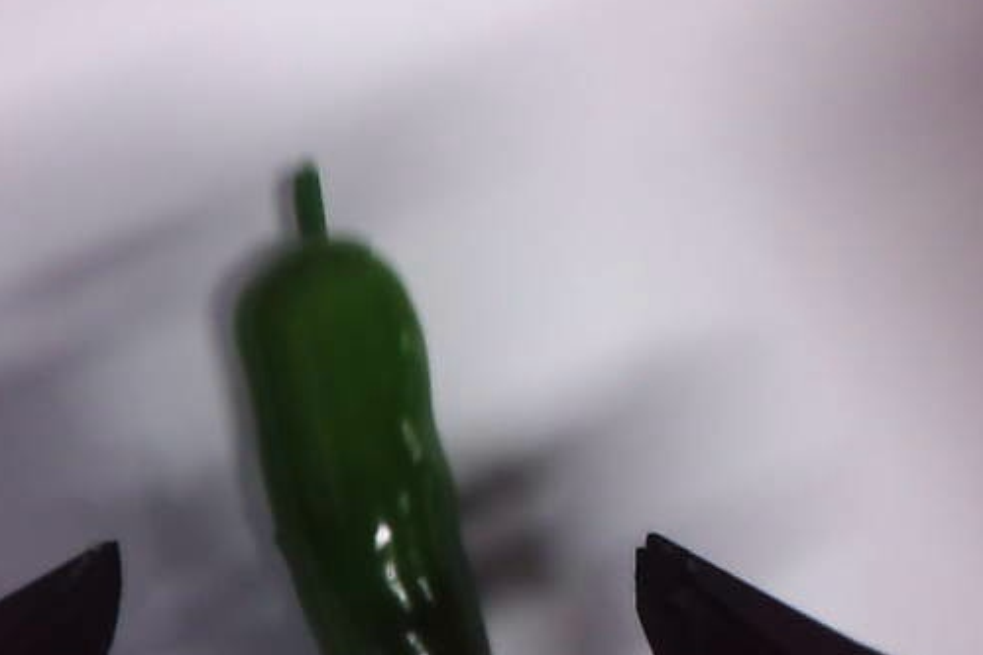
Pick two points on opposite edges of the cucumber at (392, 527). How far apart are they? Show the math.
Physical size ≈ 3.1 cm
Edge pixels: (286, 559), (457, 508)
Apparent size = sqrt((457 - 286)^2 + (559 - 508)^2) = 178 px
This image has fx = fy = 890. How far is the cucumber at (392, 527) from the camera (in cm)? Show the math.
Distance from the camera = focal length * physical size / apparent size = 890 * 3.1 / 178 = 15.5 cm
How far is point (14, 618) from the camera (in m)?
0.093
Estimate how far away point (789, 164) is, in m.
0.192
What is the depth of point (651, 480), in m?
0.180
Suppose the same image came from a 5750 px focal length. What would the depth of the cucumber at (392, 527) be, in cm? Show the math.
Distance from the camera = focal length * physical size / apparent size = 5750 * 3.1 / 178 = 100.1 cm
